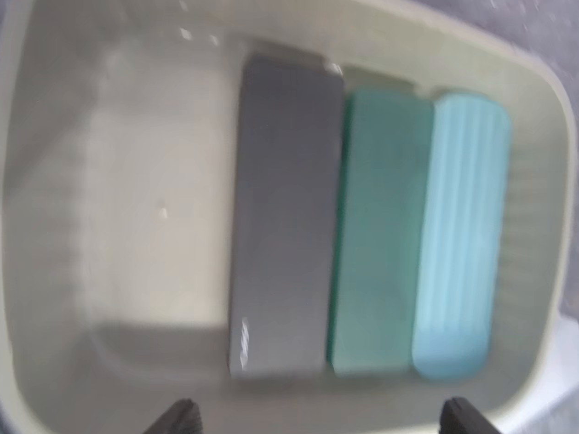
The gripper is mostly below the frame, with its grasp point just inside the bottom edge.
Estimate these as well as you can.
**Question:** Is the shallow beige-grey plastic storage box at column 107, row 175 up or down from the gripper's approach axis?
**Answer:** up

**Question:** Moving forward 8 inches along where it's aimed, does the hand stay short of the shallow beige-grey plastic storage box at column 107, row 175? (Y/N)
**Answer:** N

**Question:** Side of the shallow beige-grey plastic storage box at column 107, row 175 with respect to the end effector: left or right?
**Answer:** left

